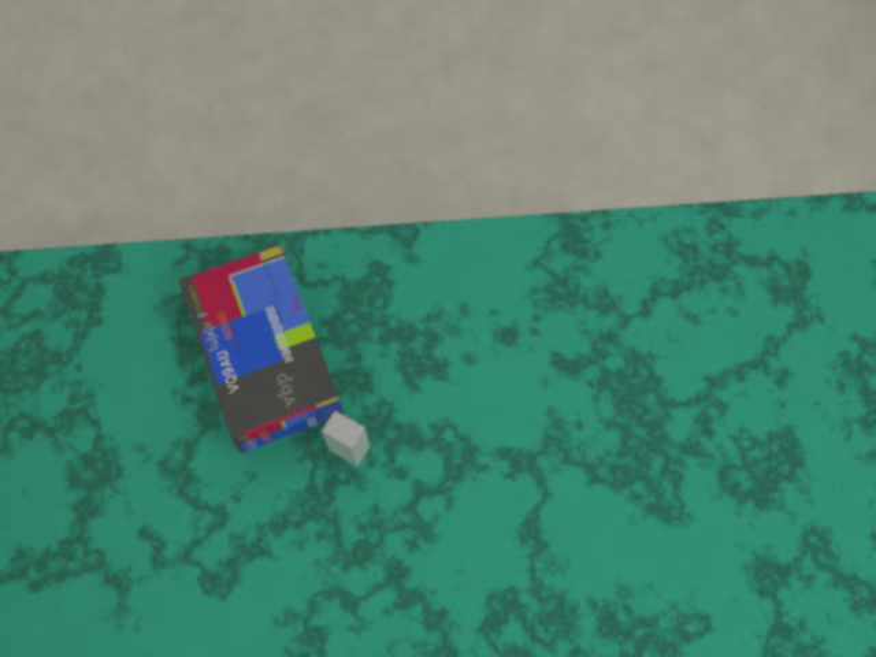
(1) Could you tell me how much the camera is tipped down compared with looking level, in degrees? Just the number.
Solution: 67
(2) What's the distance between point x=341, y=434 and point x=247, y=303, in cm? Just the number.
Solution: 14
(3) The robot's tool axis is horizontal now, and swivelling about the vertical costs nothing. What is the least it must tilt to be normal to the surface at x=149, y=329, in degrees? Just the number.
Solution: 90
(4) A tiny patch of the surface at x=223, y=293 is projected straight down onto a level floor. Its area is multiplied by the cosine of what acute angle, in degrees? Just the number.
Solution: 0
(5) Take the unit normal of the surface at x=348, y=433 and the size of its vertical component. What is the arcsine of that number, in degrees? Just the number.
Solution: 89
